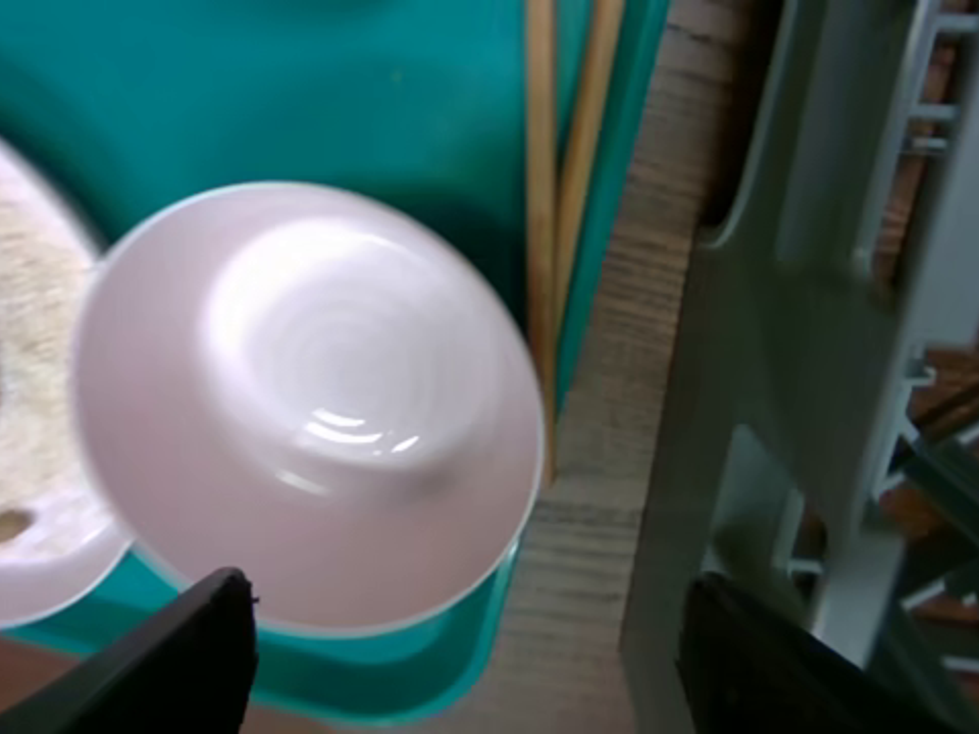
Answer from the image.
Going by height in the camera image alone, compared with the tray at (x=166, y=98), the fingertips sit lower.
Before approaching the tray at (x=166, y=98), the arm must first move 8 centimetres to the left and 6 centimetres up.
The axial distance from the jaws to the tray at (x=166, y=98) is 13 centimetres.
